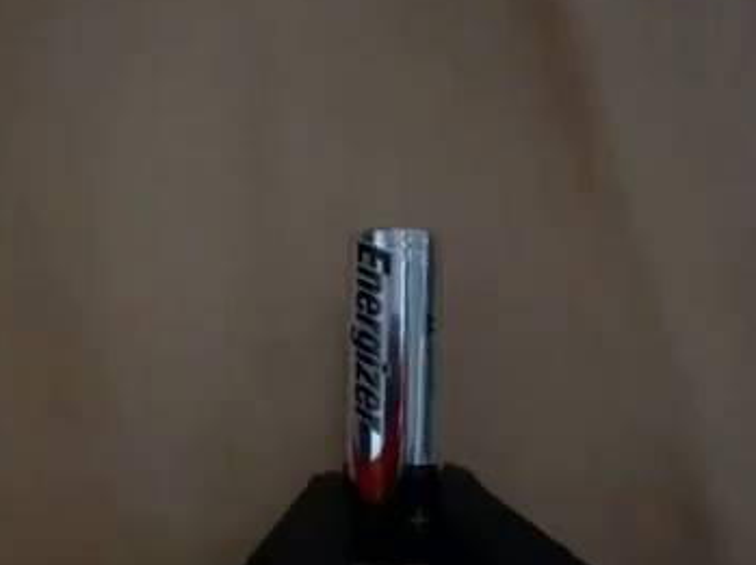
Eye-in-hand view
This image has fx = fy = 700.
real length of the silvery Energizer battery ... 3.6 cm
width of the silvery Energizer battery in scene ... 1.1 cm
